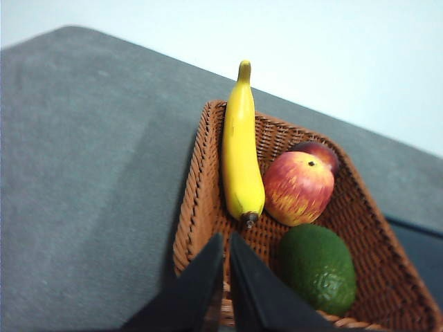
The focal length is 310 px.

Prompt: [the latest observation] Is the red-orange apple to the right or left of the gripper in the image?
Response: Right.

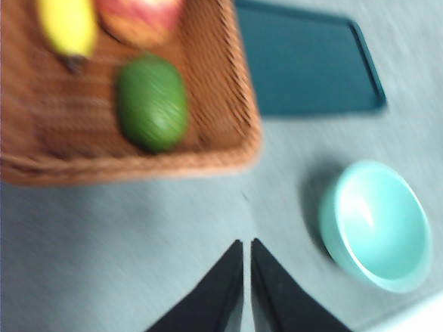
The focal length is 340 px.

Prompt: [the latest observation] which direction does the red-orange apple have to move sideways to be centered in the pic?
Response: Right.

